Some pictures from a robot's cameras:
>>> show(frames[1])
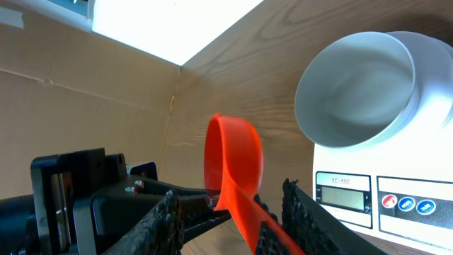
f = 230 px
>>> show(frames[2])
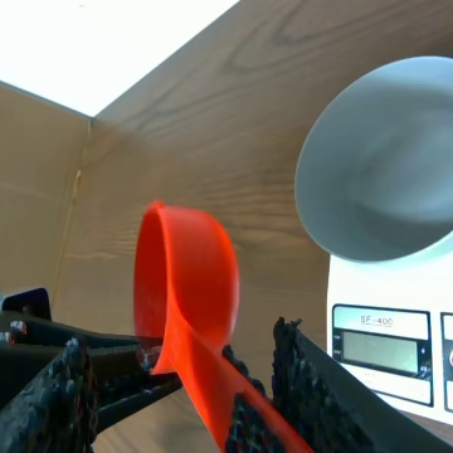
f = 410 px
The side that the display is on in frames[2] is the right.
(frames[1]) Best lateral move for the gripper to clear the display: left.
